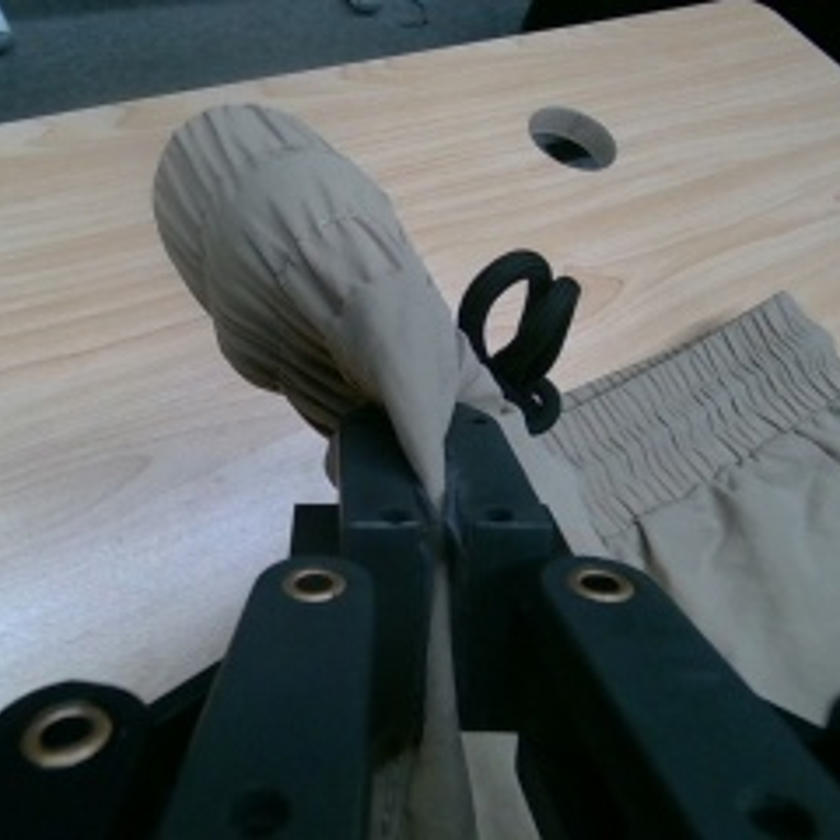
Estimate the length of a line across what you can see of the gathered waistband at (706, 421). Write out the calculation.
True span ≈ 5.2 cm
Endpoints: (668, 353), (730, 463)
Apparent span = sqrt((730 - 668)^2 + (463 - 353)^2) = 126 px
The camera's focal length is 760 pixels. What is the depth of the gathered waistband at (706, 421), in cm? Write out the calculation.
Depth = focal length * true span / apparent span = 760 * 5.2 / 126 = 31.4 cm
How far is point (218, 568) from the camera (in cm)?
24.3
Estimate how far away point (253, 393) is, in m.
0.280
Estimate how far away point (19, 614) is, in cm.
22.4
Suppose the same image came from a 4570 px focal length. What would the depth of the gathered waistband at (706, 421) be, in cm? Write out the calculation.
Depth = focal length * true span / apparent span = 4570 * 5.2 / 126 = 188.6 cm
